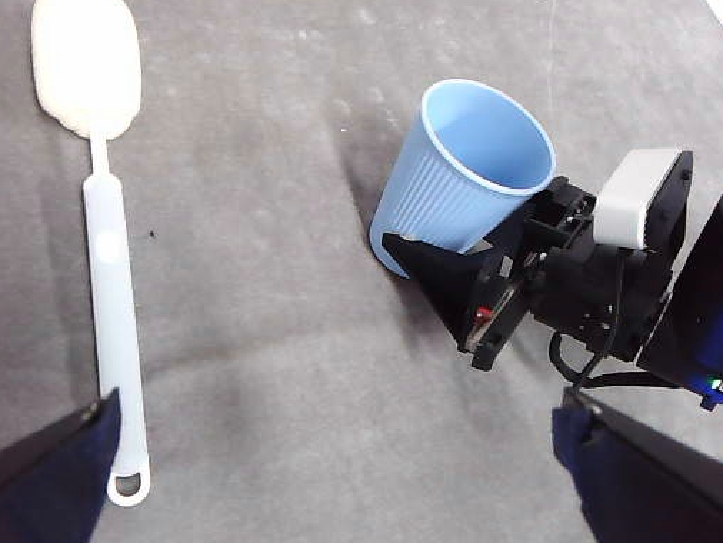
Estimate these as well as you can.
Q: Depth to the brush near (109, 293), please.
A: The camera is 31.1 cm from the brush near (109, 293).
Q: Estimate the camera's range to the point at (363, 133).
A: Roughly 47.9 cm.
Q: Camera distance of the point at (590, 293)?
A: Roughly 33.0 cm from the viewpoint.
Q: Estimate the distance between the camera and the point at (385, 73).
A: Maybe 52.5 cm.
